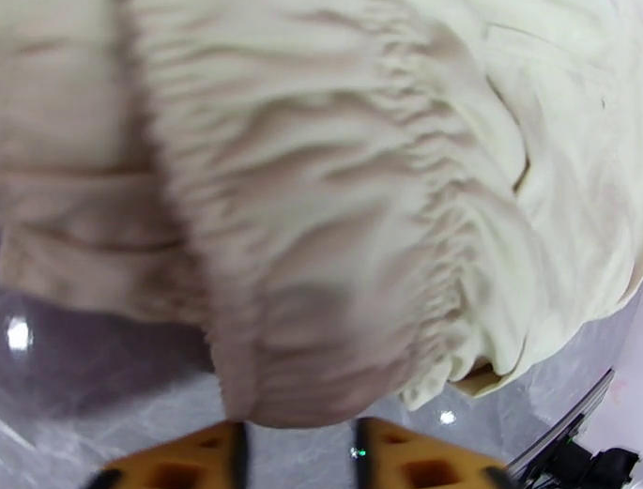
Q: Looking at this photo, what's the depth of the point at column 24, row 275? (Unit: centimeters)
A: Approximately 6.6 cm.
Q: Report the depth value at the point at column 246, row 286. (Unit: centimeters)
A: Approximately 6.9 cm.
Q: Please estimate how far the point at column 323, row 105 lies from the point at column 24, row 275. (Unit: centimeters)
A: Approximately 7.2 cm.
Q: Say whether the point at column 94, row 221 is located less than 15 cm from the camera that shot this.
A: Yes.
Q: Which is closer to the camera if you compare the point at column 323, row 105 and the point at column 252, row 444?
A: The point at column 323, row 105.
Q: camera to the point at column 283, row 363 distance pls
(Unit: centimeters)
A: Approximately 7.6 cm.
Q: Report the point-to-point distance between the point at column 118, row 199 and the point at column 94, row 221. (Unit: centimeters)
A: Approximately 0.7 cm.
Q: I need to know: is the point at column 118, row 199 over 13 cm from the camera?
A: No.
